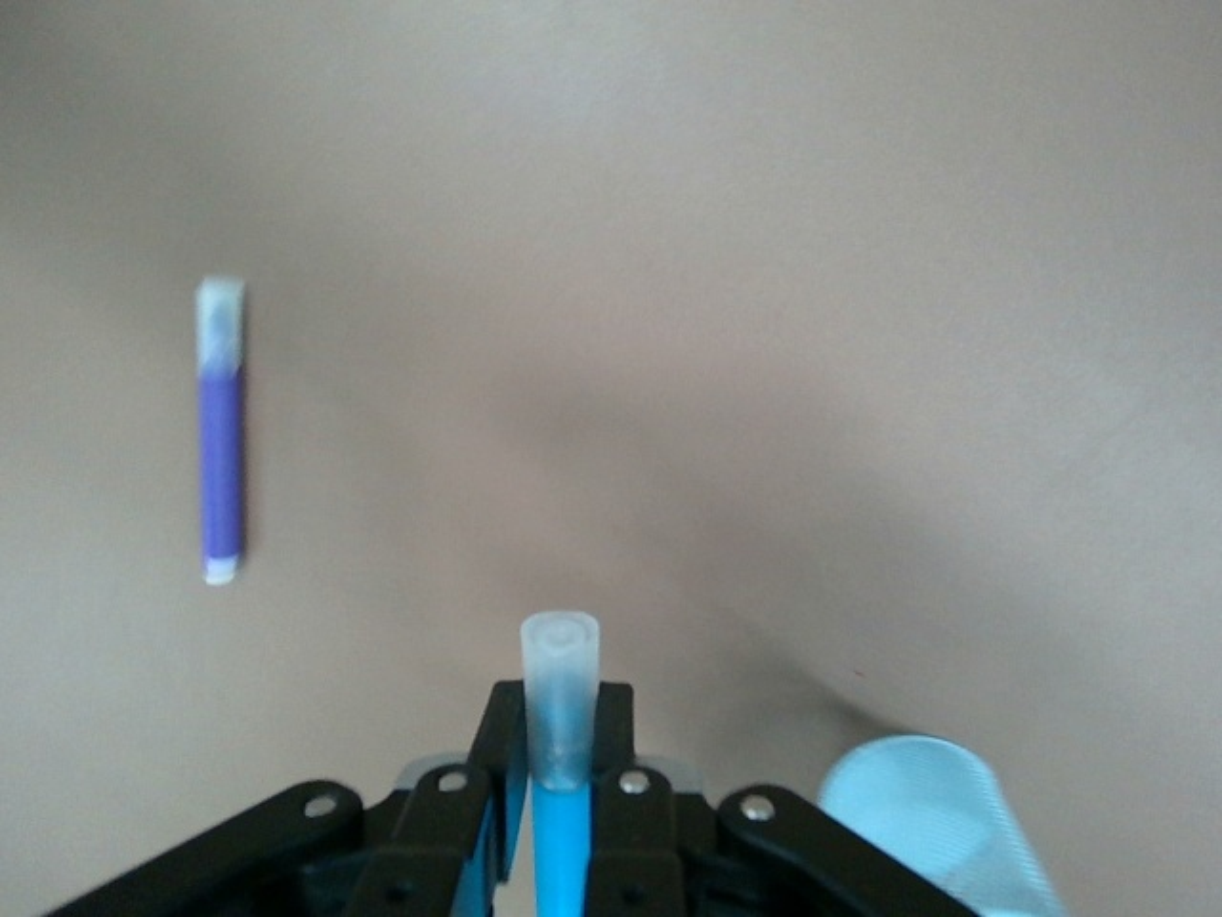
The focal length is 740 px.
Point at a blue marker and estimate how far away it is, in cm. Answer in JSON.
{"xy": [218, 297], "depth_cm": 30.0}
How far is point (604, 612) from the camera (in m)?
0.334
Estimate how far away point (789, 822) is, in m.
0.106
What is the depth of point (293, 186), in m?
0.289
